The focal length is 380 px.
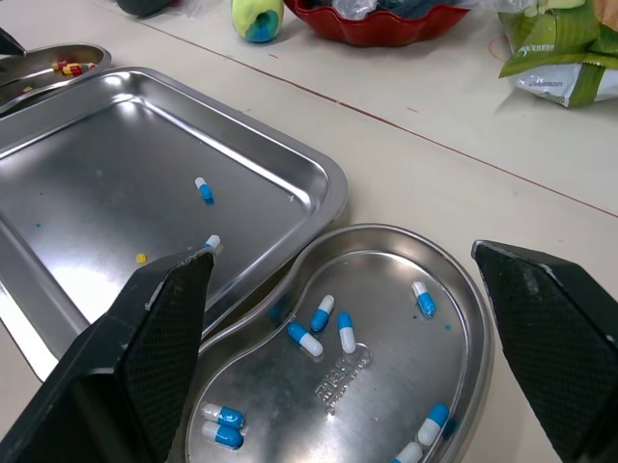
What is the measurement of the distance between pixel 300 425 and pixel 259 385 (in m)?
0.028

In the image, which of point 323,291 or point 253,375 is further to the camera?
point 323,291

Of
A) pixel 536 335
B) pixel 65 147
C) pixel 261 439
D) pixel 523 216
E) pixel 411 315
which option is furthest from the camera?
pixel 65 147

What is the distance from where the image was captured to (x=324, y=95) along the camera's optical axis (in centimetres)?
36.2

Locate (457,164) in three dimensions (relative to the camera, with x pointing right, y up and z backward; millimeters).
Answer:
(113, 52, -287)

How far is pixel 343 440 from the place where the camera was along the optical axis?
0.556 ft

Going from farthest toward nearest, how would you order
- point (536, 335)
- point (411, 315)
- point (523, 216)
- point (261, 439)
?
point (523, 216)
point (411, 315)
point (261, 439)
point (536, 335)

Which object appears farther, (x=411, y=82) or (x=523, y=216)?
(x=411, y=82)

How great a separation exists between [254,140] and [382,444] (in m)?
0.228

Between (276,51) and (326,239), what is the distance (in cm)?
30.3

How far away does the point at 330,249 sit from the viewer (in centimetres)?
22.6

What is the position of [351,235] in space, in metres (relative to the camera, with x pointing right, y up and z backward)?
(0.025, -0.002, -0.228)

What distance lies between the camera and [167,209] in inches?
10.75

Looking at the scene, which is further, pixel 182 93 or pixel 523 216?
pixel 182 93

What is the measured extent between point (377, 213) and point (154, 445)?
0.209 m

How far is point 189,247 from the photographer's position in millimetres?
249

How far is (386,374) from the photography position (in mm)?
188

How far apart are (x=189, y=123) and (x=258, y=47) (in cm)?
16.1

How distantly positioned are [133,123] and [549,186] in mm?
355

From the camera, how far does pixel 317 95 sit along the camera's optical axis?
36.4 cm

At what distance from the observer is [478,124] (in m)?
0.320

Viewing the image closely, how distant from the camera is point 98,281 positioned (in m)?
0.234

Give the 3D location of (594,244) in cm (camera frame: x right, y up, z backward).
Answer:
(17.7, -0.8, -23.1)
